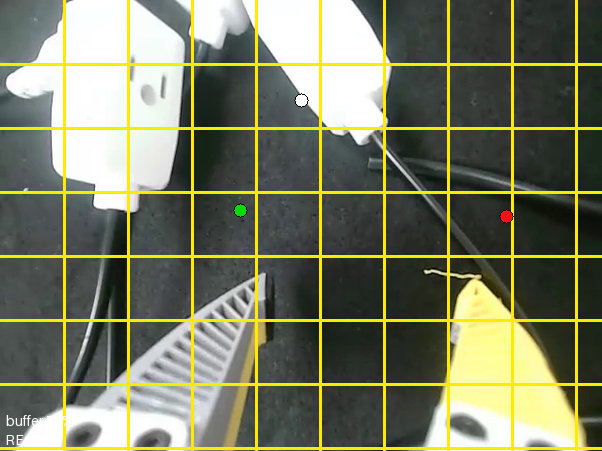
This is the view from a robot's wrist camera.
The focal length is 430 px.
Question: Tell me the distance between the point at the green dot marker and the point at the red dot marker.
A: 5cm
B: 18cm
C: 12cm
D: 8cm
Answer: D

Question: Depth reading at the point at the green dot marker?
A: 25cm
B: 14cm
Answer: B

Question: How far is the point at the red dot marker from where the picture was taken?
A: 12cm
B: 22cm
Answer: A

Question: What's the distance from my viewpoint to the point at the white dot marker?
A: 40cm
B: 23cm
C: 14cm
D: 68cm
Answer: C

